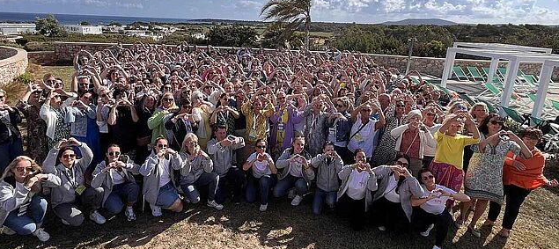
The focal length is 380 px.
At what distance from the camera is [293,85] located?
688 centimetres

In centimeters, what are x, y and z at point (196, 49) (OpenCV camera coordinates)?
(-352, -317, 1605)

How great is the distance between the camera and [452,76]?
18.0 meters

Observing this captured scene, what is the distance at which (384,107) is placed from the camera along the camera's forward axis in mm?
5610

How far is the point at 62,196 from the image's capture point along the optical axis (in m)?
3.98

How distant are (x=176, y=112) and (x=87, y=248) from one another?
193cm

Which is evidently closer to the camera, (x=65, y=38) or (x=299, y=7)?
(x=299, y=7)

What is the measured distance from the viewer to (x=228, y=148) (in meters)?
4.85

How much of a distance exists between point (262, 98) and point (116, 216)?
2.40 m

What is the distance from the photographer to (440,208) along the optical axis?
4073 mm

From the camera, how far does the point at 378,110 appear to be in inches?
196

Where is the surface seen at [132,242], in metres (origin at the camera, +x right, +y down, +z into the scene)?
(-1.58, 1.26, 3.98)

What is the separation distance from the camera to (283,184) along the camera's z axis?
4.93m

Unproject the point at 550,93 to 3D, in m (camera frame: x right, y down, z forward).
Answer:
(10.21, -1.16, 14.84)

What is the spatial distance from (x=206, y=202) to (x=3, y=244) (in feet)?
7.26

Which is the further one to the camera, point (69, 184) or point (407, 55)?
point (407, 55)

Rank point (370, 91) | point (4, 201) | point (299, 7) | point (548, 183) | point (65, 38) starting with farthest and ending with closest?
point (65, 38), point (299, 7), point (370, 91), point (548, 183), point (4, 201)

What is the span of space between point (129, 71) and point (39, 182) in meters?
4.79

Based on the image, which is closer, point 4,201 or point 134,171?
point 4,201

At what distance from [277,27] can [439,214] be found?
17.2m

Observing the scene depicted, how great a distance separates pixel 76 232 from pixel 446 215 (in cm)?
400

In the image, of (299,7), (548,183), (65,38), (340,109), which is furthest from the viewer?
(65,38)

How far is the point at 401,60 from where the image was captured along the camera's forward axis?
18110mm
